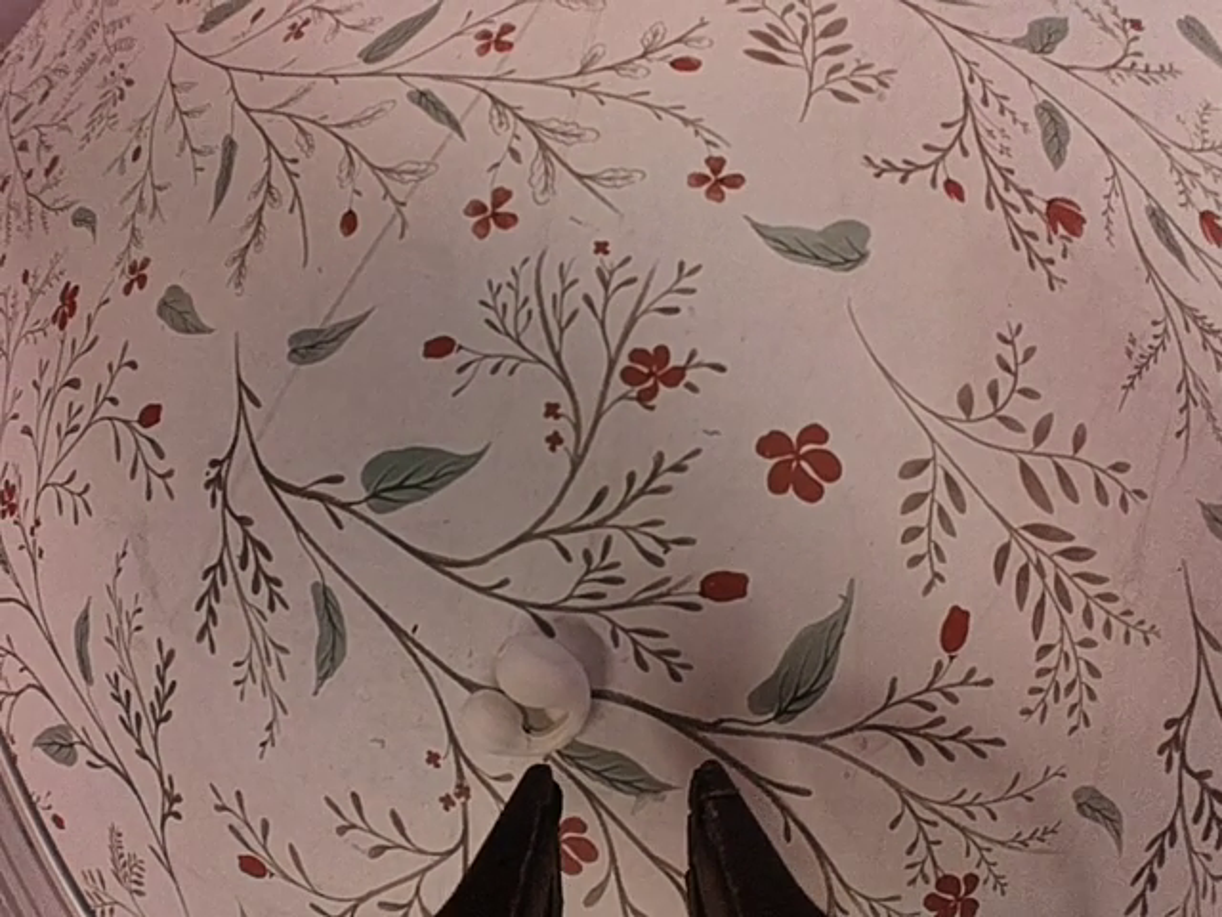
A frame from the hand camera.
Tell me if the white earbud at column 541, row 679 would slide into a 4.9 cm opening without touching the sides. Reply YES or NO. YES
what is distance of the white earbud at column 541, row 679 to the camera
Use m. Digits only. 0.127
